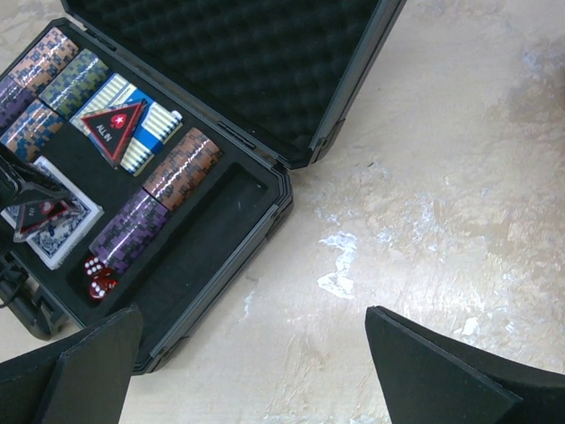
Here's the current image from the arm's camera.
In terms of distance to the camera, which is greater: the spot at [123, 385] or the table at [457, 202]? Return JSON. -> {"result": "table at [457, 202]"}
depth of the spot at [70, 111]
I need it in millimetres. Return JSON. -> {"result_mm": 371}
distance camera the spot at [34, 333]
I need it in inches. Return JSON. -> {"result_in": 13.9}
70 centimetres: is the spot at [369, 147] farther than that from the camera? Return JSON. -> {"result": false}
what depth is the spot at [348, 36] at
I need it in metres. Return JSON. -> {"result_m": 0.281}
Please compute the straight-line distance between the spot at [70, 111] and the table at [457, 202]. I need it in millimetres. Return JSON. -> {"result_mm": 374}
